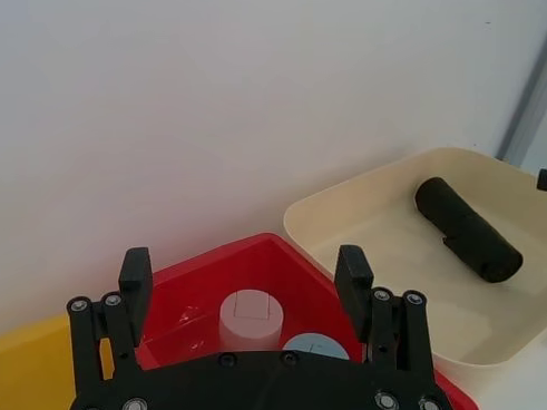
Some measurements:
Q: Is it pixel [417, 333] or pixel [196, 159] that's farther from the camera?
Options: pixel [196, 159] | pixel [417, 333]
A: pixel [196, 159]
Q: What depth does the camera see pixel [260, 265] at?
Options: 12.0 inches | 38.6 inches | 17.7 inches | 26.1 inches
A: 17.7 inches
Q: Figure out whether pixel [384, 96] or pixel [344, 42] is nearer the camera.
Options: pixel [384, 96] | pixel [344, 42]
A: pixel [344, 42]
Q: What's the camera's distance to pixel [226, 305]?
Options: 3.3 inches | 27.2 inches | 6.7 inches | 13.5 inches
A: 13.5 inches
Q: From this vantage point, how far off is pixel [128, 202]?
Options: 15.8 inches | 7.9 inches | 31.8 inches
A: 15.8 inches
